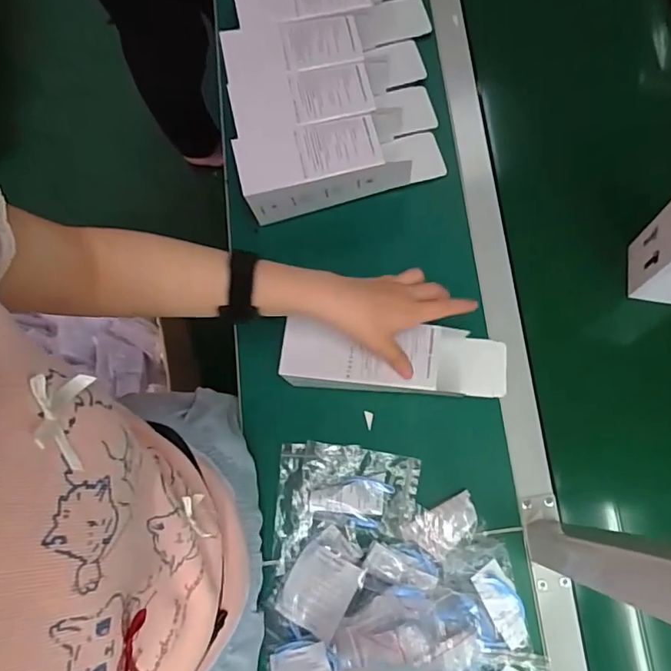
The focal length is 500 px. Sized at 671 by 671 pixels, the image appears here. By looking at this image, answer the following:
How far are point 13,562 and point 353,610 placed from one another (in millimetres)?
363

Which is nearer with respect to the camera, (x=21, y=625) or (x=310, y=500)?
(x=21, y=625)

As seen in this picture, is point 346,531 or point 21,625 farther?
point 346,531

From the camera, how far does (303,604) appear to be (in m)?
0.492

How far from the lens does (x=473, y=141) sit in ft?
3.315

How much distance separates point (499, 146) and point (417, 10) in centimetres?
43.3

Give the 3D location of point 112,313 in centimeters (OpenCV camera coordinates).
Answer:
(-17.8, -1.5, 43.8)

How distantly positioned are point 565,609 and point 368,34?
0.724 metres

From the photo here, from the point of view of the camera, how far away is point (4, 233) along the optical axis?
291 millimetres

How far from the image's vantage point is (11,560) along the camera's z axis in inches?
8.07

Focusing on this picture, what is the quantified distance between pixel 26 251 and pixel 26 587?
9.36 inches

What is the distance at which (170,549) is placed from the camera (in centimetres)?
33.1

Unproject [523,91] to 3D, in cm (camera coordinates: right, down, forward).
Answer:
(39.1, -49.6, 103.7)

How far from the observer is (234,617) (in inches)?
16.22

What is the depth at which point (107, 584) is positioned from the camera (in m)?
0.239

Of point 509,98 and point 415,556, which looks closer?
point 415,556

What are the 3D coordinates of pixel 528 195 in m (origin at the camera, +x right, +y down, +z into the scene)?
(0.405, -0.286, 1.024)

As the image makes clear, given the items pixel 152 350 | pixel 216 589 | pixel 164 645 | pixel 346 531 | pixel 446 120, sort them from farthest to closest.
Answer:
1. pixel 152 350
2. pixel 446 120
3. pixel 346 531
4. pixel 216 589
5. pixel 164 645

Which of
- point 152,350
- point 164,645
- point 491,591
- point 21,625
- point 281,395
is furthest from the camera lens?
point 152,350

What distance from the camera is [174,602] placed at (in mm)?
329

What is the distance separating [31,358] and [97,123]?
77.74 inches

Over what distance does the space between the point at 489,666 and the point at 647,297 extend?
18.01 inches

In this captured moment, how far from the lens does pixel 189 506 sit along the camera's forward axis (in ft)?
1.142
